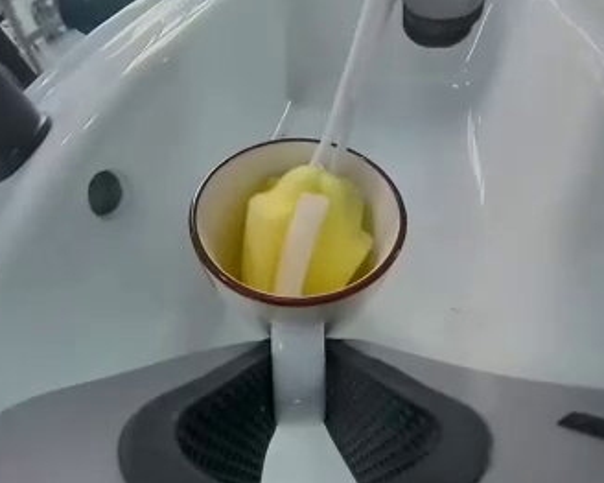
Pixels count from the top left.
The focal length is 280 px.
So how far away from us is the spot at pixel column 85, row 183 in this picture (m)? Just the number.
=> 0.103
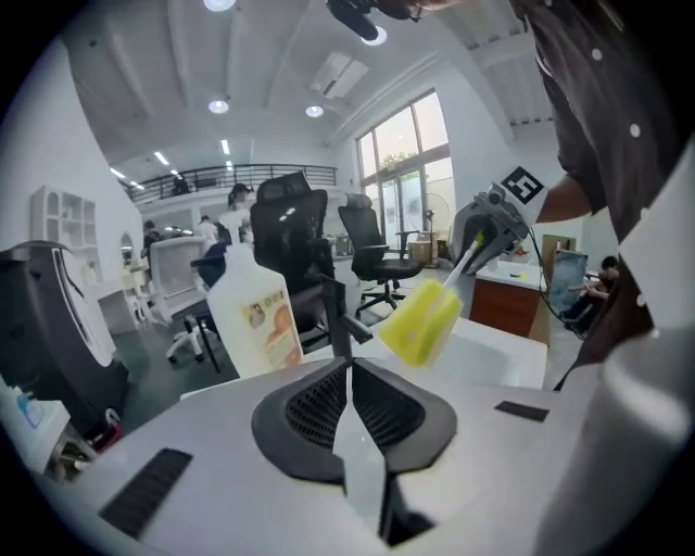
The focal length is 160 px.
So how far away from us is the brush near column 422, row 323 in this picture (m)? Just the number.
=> 0.139
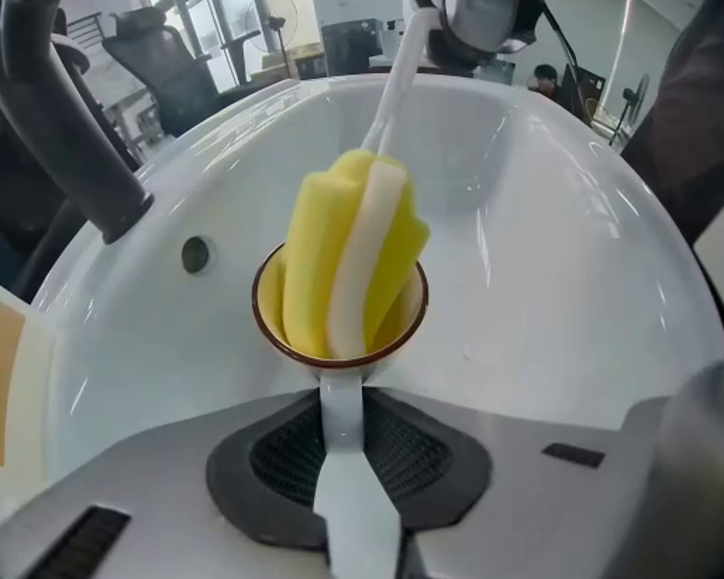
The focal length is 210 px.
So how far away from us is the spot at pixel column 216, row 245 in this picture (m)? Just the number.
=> 0.113
